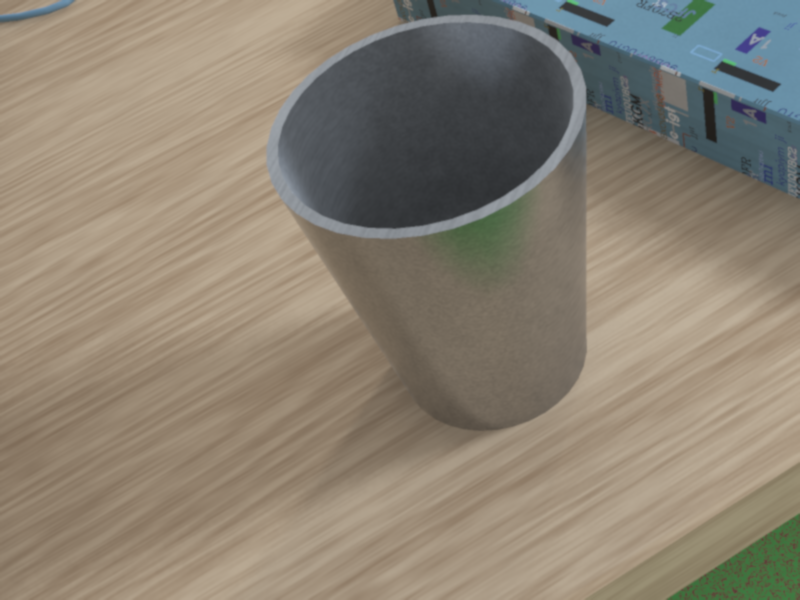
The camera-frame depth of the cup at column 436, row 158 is 13.7 in.
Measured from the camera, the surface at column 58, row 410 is 15.5 in away.
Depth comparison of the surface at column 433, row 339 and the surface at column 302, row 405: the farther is the surface at column 302, row 405.
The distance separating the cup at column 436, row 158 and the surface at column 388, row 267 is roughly 2.9 in.
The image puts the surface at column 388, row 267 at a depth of 11.1 in.
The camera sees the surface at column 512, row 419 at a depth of 13.5 in.
